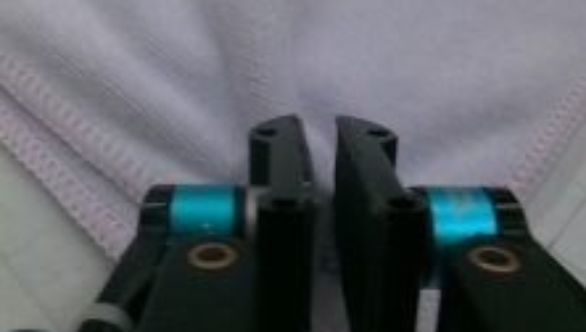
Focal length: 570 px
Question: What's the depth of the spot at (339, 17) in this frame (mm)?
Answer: 141

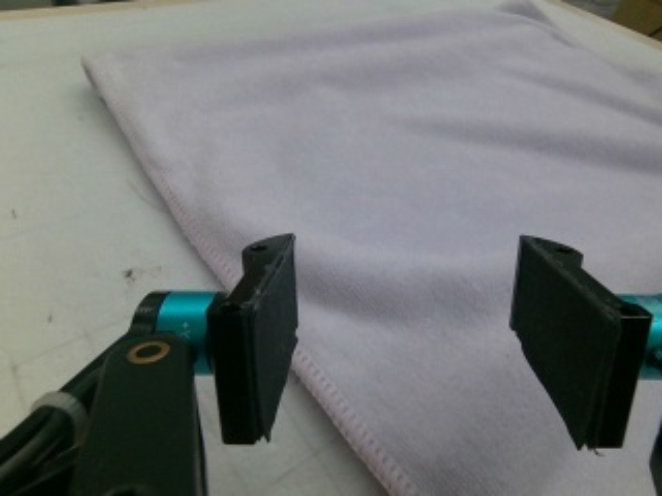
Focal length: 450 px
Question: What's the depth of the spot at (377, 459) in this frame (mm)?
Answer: 99

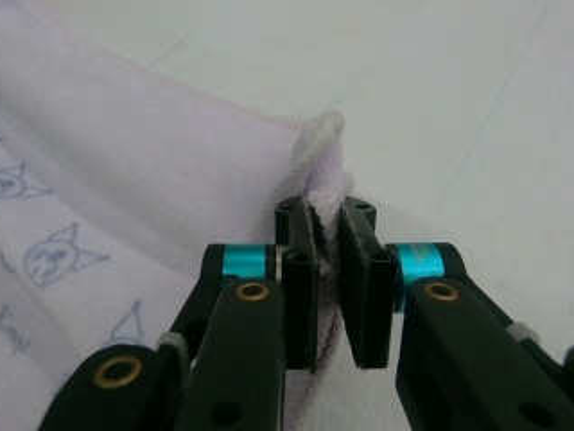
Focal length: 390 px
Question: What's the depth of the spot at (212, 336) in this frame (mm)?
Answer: 60

